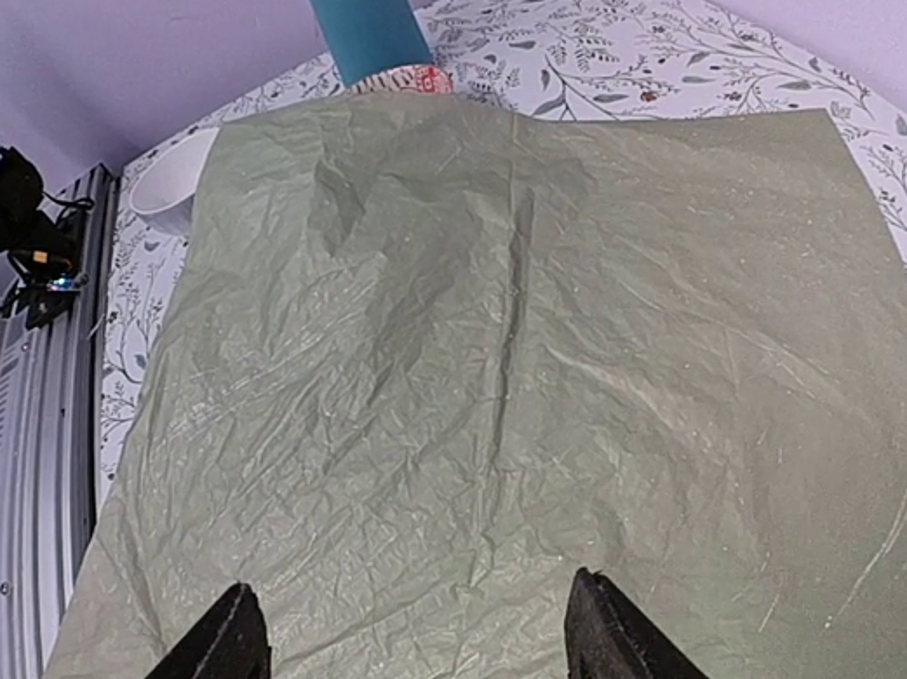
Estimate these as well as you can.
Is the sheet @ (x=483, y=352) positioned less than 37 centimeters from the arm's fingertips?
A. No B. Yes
B
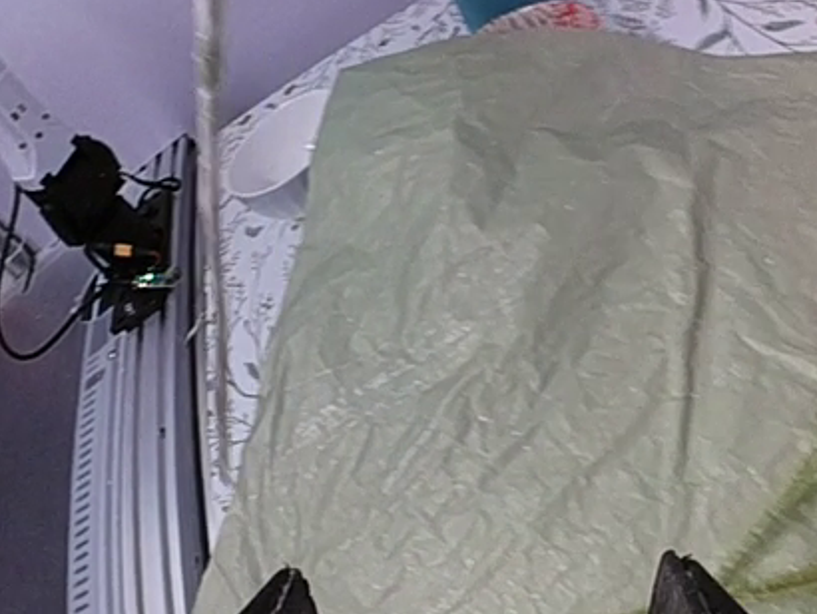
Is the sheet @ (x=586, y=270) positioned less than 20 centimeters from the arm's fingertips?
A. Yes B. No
B
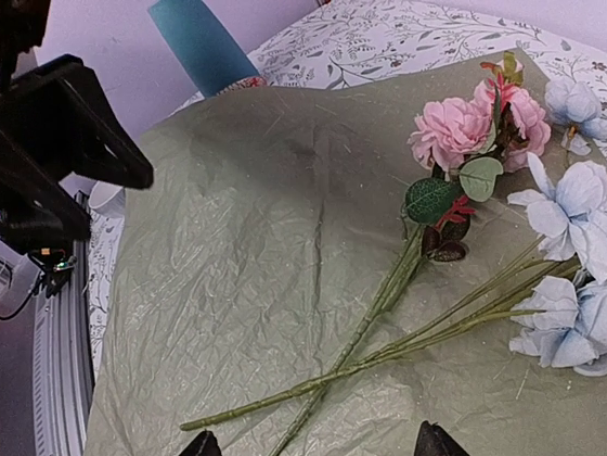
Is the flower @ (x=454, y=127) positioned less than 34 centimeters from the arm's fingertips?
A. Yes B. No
A
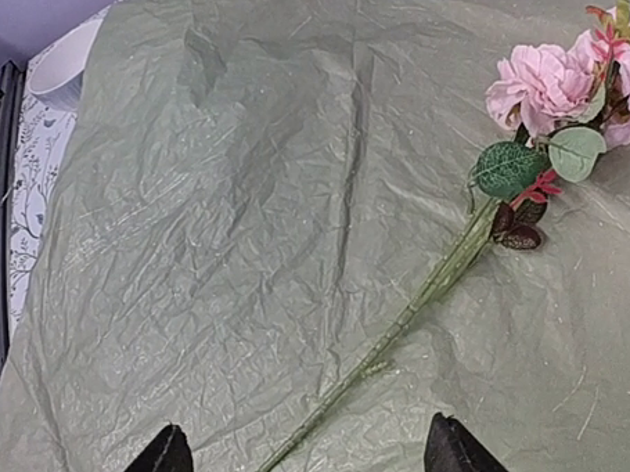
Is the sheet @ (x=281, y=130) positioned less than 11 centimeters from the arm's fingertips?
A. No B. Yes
A
